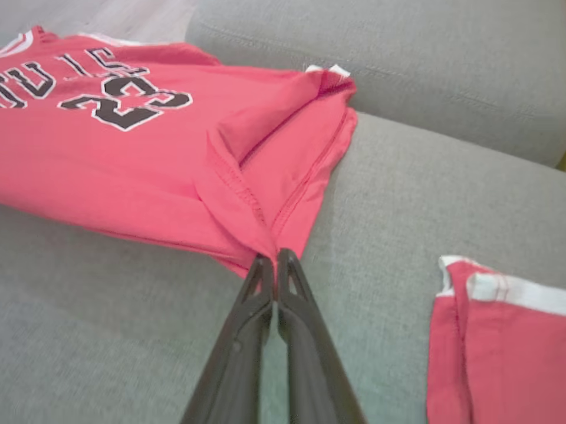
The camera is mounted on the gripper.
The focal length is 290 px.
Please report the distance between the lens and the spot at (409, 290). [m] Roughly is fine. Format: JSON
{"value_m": 0.18}

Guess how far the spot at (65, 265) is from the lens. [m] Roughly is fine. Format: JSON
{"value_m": 0.18}

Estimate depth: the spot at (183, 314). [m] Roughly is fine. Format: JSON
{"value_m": 0.16}

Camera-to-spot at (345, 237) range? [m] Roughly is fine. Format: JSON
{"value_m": 0.20}

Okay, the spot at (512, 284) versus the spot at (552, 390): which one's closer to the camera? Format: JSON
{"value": "spot at (552, 390)"}

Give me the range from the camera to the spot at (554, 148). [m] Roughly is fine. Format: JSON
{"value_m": 0.36}

